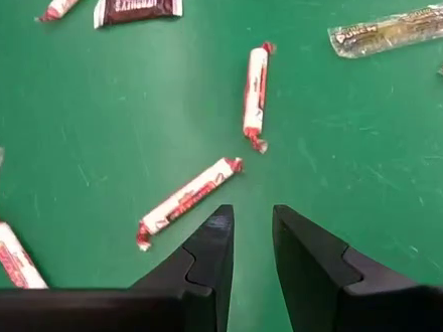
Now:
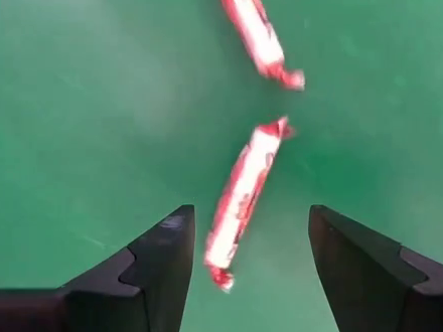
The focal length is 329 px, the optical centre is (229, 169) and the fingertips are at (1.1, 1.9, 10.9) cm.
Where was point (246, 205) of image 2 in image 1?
[189, 196]
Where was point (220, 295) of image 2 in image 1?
[134, 252]
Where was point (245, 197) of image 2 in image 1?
[190, 191]
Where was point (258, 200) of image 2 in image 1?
[200, 200]
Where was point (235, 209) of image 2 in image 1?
[180, 196]
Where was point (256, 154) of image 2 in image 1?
[213, 169]
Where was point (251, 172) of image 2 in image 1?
[202, 179]
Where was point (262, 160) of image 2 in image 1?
[213, 175]
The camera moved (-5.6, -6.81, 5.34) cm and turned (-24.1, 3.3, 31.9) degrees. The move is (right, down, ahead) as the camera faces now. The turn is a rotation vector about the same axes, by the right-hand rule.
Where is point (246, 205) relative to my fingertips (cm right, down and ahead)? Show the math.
Match in image 1: (189, 196)
Lens distortion: small
With the camera's turn undone = (189, 196) rotated by (24.1, -3.3, -31.9) degrees = (150, 84)
Parallax in y = 84 - 205 = -121 px
Pixels from centre = 84 - 169 = -85 px
Depth = (focal length * move down - pixels from centre * move ahead) / parallax = (329 * (-6.81) - (-85) * 5.34) / (-121) = (-2240.49 - (-453.9)) / (-121) = -1786.59 / (-121) = 14.8 cm
Right of the camera = (x - centre x) * depth / focal length = (246 - 229) * 14.8 / 329 = 0.8 cm
Down from the camera = (y - centre y) * depth / focal length = (205 - 169) * 14.8 / 329 = 1.6 cm
Offset = (right, down, depth) - fingertips = (0.8, 1.6, 14.8) - (1.1, 1.9, 10.9) = (-0.3, -0.3, 3.9) cm
Would closing now pinch that exact spot? no
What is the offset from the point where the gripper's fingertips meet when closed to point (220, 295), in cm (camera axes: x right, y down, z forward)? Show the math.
Match in image 1: (134, 252)
Lens distortion: small
With the camera's turn undone = (134, 252) rotated by (24.1, -3.3, -31.9) degrees = (138, 160)
Parallax in y = 160 - 295 = -135 px
Pixels from centre = 160 - 169 = -9 px
Depth = (focal length * move down - pixels from centre * move ahead) / parallax = (329 * (-6.81) - (-9) * 5.34) / (-135) = (-2240.49 - (-48.06)) / (-135) = -2192.43 / (-135) = 16.2 cm
Right of the camera = (x - centre x) * depth / focal length = (220 - 229) * 16.2 / 329 = -0.4 cm
Down from the camera = (y - centre y) * depth / focal length = (295 - 169) * 16.2 / 329 = 6.2 cm
Offset = (right, down, depth) - fingertips = (-0.4, 6.2, 16.2) - (1.1, 1.9, 10.9) = (-1.5, 4.3, 5.3) cm
Would closing now pinch that exact spot? no
